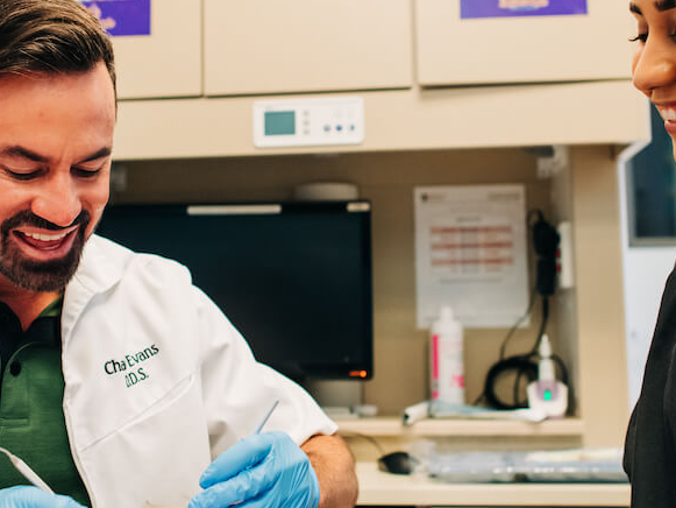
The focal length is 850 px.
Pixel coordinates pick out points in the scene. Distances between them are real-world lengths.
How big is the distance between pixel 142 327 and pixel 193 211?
74 cm

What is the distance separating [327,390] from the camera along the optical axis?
6.85 ft

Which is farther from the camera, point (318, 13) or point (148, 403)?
point (318, 13)

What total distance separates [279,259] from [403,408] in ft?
1.59

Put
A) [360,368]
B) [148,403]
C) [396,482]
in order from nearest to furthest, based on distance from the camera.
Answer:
[148,403], [396,482], [360,368]

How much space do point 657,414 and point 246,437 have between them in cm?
56

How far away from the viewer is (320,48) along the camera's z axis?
186 centimetres

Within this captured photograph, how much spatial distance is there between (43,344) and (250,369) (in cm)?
34

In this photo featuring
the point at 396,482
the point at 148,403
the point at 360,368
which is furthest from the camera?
the point at 360,368

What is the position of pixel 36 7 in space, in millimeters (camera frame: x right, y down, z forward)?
(-420, -343, 1154)

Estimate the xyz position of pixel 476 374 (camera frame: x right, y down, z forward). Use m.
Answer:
(0.34, 0.30, 2.12)

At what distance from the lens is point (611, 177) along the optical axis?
1.96 meters

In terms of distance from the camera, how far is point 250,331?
6.55 feet

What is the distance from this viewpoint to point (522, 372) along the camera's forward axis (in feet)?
6.87

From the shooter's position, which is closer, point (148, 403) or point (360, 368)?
point (148, 403)

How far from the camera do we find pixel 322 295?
2.02 metres

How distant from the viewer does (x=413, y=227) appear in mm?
2151

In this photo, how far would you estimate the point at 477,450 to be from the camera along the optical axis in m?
1.93

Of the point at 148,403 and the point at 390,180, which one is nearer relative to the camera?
the point at 148,403

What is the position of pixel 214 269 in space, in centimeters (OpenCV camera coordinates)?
(-30, 4, 201)

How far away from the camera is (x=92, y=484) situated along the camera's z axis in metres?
1.18

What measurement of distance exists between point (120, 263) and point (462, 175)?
1045 millimetres

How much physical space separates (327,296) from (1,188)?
39.7 inches
